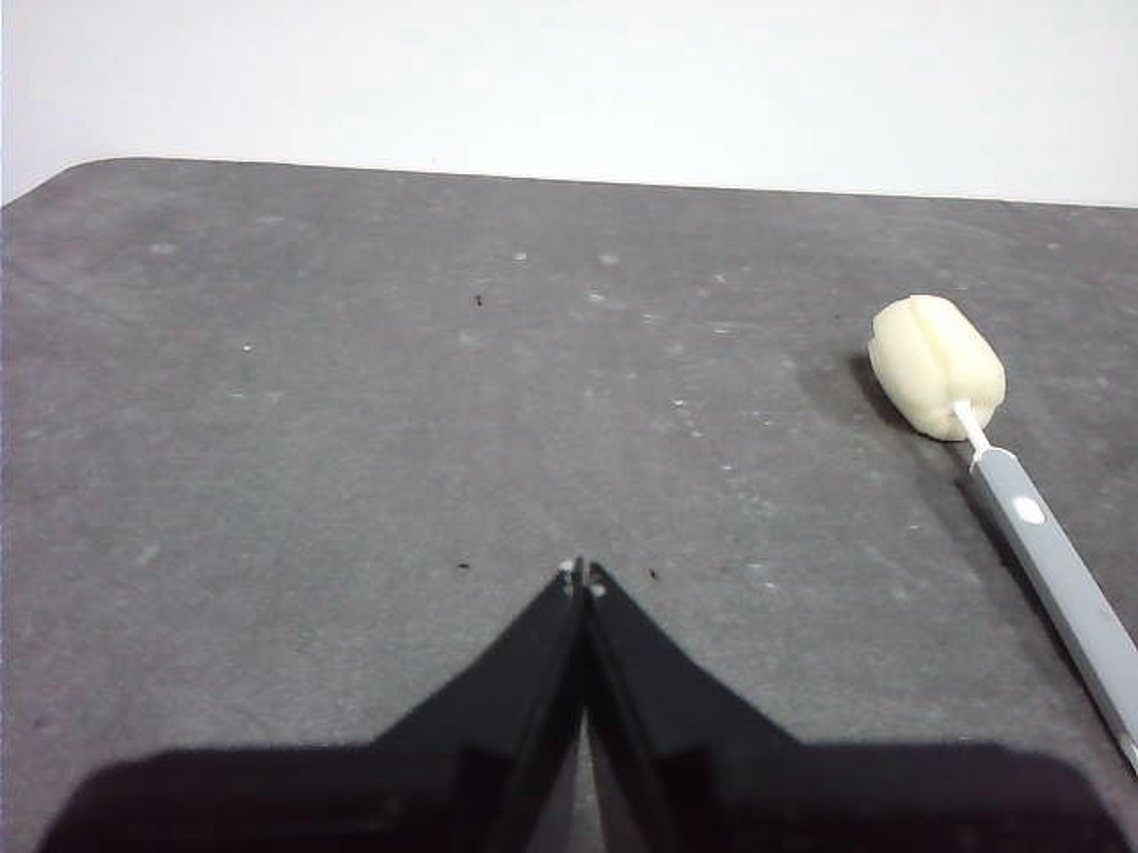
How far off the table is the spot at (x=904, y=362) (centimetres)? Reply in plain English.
Its height is 3.2 cm.

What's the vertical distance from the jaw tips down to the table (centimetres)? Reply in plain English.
The tips are 11.8 cm up.

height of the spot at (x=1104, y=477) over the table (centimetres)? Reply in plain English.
Its height is 0.0 cm.

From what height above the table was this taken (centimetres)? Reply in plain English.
The camera is at 21.3 cm.

